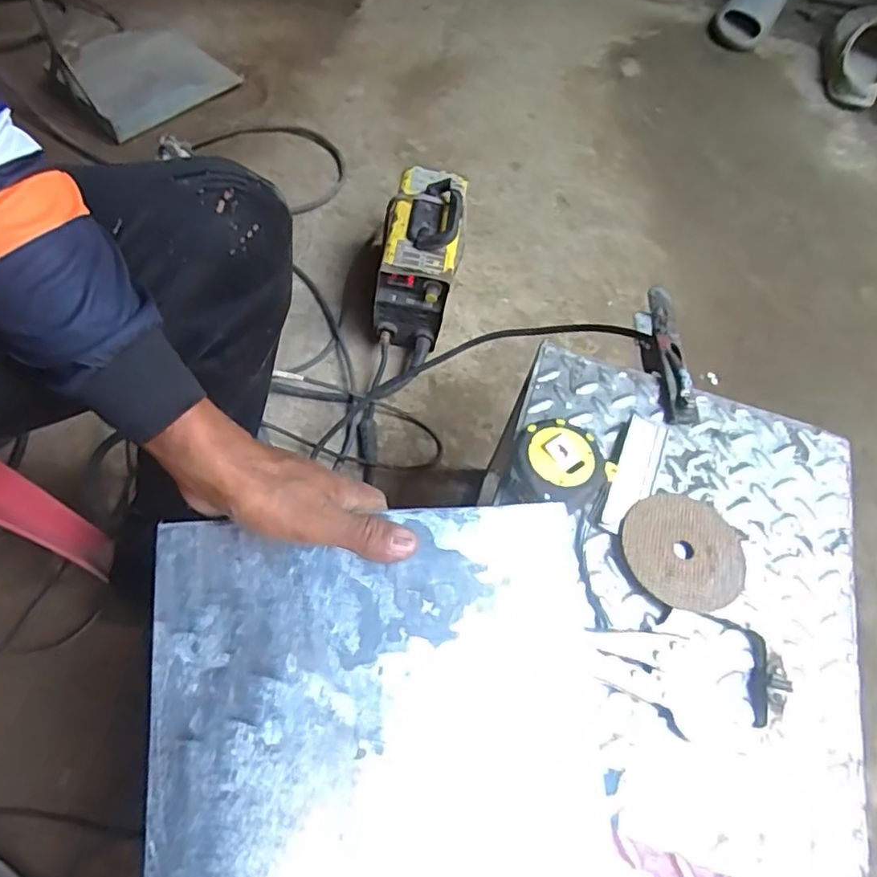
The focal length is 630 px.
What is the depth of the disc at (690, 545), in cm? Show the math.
Edges: (620, 552), (743, 552)
Actual span ≈ 10.1 cm
Span in pixels = 743 − 620 = 123 px
Distance from the camera = focal length × actual span ÷ span in pixels = 630 × 10.1 ÷ 123 = 51.7 cm
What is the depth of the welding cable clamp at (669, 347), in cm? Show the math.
Edges: (651, 288), (687, 424)
Actual span ≈ 14.5 cm
Span in pixels = √((687 − 651)² + (424 − 288)²) = 141 px
Distance from the camera = focal length × actual span ÷ span in pixels = 630 × 14.5 ÷ 141 = 64.8 cm
